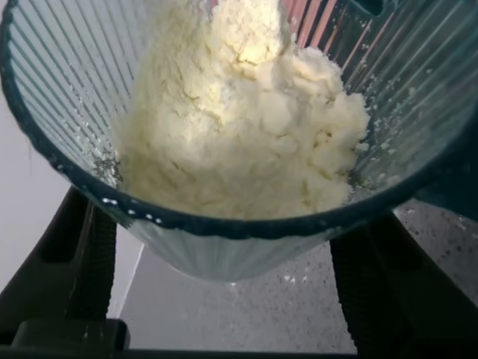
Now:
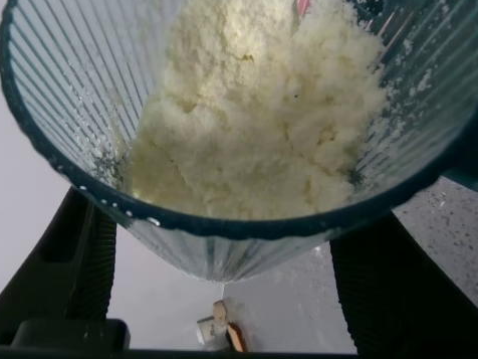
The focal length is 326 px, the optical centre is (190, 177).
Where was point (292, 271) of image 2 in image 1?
[200, 308]
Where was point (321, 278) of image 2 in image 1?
[231, 314]
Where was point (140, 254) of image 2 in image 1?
hidden
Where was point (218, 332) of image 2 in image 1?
out of view
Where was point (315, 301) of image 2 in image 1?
[220, 339]
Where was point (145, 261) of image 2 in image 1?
hidden
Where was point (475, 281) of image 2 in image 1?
hidden
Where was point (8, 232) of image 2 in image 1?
out of view
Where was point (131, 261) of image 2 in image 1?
hidden
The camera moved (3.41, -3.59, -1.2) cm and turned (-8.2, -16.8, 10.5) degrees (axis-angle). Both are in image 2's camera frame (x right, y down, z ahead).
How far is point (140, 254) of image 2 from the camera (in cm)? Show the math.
In image 1: hidden, so can't triangulate
Depth by eye ≈ 88.3 cm
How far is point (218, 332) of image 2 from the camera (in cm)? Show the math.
In image 1: out of view, so can't triangulate
Depth by eye ≈ 125.9 cm
